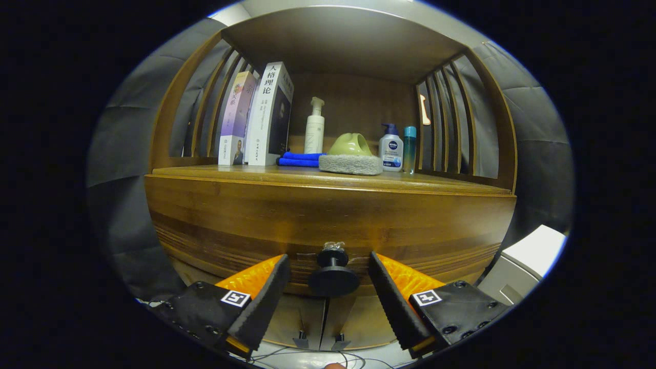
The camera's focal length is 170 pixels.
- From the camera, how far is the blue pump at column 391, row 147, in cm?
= 38.1
